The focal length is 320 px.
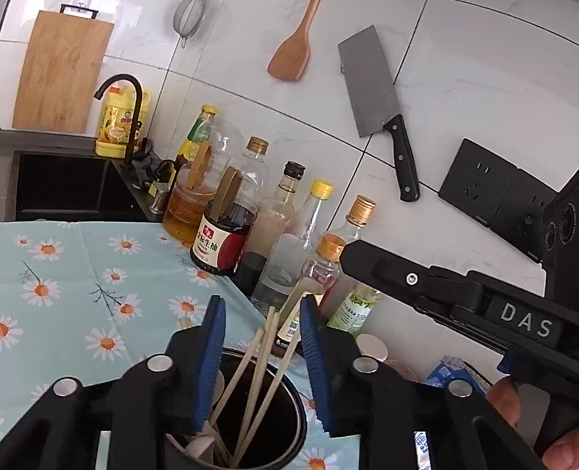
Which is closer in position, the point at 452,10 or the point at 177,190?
the point at 452,10

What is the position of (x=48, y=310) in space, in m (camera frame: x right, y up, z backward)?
(-0.321, -0.105, -0.328)

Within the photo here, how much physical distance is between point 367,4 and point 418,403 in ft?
1.938

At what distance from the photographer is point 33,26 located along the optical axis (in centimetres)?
52.1

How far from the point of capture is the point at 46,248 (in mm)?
421

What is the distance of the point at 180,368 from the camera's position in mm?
80

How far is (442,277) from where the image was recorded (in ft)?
0.400

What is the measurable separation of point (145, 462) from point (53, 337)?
0.373m

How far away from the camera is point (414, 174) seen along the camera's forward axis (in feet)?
1.355

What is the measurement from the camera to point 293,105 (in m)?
0.568

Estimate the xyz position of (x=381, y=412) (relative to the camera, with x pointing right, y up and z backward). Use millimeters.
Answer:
(23, -43, -66)

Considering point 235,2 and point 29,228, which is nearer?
point 29,228

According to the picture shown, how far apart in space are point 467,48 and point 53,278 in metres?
0.699

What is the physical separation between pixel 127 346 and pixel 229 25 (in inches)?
30.40

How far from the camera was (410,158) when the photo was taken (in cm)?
41.3

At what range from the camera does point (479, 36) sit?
0.329 meters

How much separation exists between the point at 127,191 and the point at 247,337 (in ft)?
1.739

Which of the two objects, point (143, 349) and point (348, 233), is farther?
point (348, 233)

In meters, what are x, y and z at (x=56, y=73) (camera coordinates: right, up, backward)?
(-0.668, 0.469, -0.648)

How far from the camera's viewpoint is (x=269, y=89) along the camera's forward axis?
60.6 cm

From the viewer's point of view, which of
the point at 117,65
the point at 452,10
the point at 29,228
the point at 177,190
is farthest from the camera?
the point at 117,65

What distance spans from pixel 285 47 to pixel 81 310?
0.592 metres

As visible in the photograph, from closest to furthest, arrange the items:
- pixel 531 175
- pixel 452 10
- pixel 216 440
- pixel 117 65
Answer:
1. pixel 216 440
2. pixel 531 175
3. pixel 452 10
4. pixel 117 65
